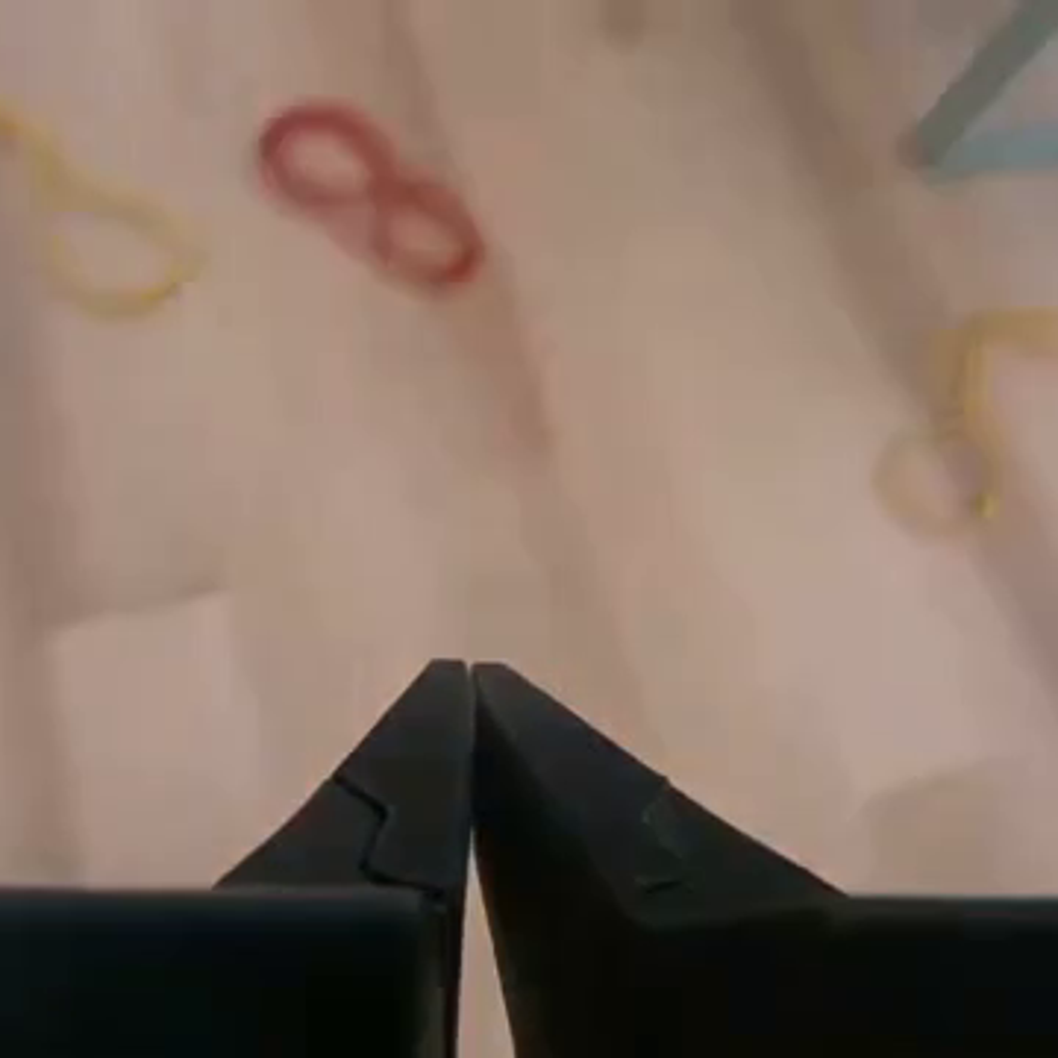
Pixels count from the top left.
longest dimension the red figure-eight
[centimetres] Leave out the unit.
7.5
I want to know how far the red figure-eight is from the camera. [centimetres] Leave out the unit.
27.4
